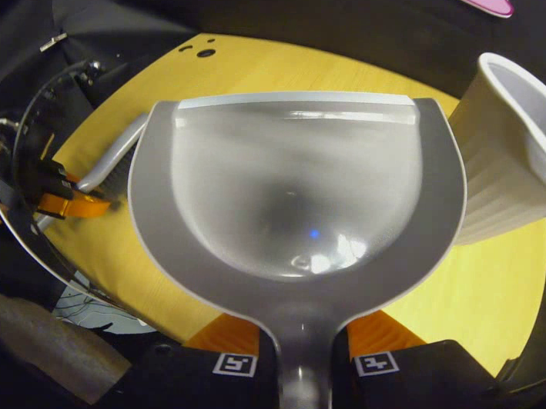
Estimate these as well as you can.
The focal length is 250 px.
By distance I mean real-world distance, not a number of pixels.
Distance of the point at column 213, row 141 relative to the point at column 371, row 134? Round it.
4 inches

Distance of the point at column 353, row 73 relative to the point at column 295, row 88? Round it.
7 inches

Distance of the point at column 375, row 89 relative to the point at column 132, row 251? Round it.
25 inches

